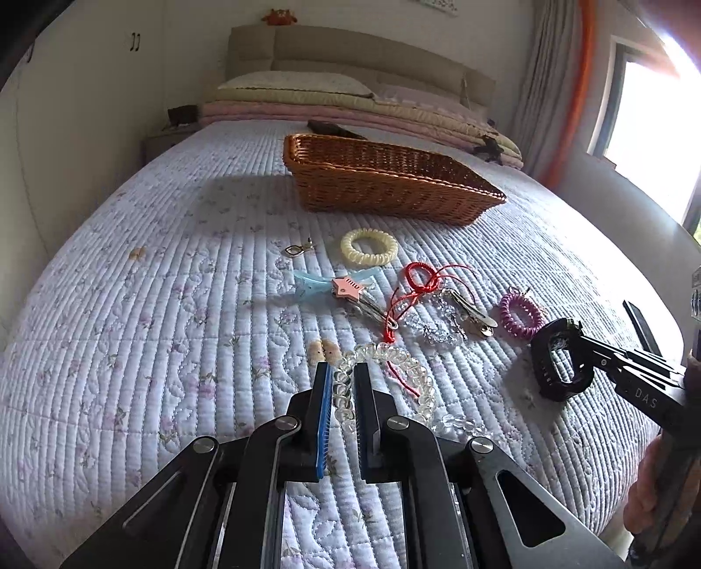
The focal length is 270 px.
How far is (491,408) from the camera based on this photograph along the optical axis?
0.490ft

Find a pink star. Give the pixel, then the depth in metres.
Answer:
(346, 285), 0.193 metres

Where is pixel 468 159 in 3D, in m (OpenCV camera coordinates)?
(0.507, -0.579, 0.925)

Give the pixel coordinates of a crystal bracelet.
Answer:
(434,328)

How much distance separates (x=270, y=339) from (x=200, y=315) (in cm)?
5.4

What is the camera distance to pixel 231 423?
0.399ft

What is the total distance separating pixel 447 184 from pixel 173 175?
16.44 inches

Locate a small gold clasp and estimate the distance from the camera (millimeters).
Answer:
(298,250), 240 millimeters

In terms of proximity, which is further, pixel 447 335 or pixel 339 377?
pixel 447 335

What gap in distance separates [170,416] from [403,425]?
0.403ft

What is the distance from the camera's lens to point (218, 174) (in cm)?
35.7

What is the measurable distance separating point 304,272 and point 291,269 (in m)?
0.012

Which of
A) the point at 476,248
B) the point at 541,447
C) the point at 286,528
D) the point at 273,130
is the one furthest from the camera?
the point at 273,130

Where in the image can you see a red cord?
[421, 280]

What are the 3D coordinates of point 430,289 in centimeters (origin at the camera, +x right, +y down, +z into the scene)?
(6.7, -0.8, 20.8)

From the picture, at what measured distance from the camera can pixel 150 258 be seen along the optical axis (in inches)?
7.87

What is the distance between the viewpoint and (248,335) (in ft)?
0.537

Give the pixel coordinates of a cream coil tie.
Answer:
(369, 247)

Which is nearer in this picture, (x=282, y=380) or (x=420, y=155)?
(x=282, y=380)

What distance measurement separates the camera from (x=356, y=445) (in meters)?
0.125

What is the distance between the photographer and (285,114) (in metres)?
0.922

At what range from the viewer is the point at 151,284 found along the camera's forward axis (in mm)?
179

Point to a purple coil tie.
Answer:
(522,313)
